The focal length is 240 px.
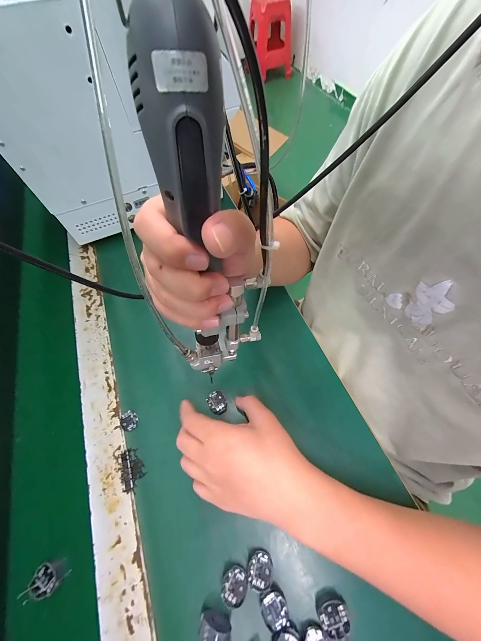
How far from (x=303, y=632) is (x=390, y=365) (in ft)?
0.900

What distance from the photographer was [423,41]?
177 millimetres

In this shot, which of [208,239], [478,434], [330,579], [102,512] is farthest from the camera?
[102,512]

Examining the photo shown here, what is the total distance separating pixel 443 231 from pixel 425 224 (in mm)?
16

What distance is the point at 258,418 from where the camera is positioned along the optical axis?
0.256m

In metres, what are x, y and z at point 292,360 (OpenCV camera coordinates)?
(0.080, 0.062, 0.368)

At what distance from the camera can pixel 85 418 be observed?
31.7cm

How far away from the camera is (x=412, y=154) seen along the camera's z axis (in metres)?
0.197

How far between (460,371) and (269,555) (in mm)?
261

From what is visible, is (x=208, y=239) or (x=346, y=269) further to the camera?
(x=346, y=269)

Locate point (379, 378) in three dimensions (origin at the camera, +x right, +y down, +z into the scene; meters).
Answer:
(0.178, 0.074, 0.302)

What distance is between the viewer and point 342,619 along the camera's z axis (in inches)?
8.74

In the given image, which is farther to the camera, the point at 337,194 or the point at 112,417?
the point at 112,417

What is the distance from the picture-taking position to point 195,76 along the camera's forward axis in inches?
3.38

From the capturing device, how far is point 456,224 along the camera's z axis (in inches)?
7.08

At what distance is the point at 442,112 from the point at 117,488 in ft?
1.554

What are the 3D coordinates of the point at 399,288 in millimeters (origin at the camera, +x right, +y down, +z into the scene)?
(165, -33, 245)

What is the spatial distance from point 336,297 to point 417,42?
9.24 inches

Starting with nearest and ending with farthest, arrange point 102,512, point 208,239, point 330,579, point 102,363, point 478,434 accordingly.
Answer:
point 208,239 → point 478,434 → point 330,579 → point 102,512 → point 102,363

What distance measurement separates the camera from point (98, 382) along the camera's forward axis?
0.337m

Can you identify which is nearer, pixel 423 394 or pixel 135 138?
pixel 423 394

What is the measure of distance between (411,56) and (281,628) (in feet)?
1.650

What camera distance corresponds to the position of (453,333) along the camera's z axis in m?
0.210
